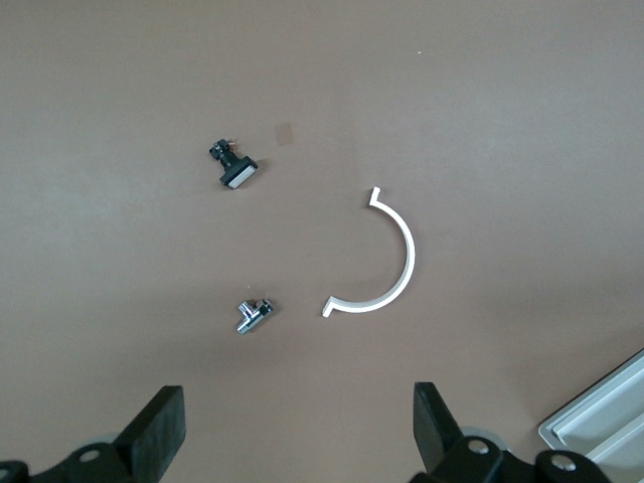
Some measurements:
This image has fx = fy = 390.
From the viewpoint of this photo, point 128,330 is 23 inches away.
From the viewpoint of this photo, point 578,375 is 22 inches away.
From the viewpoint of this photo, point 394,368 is 23 inches away.
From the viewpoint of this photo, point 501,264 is 22 inches away.
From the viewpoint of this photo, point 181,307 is 23 inches away.
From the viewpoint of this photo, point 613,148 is 21 inches away.
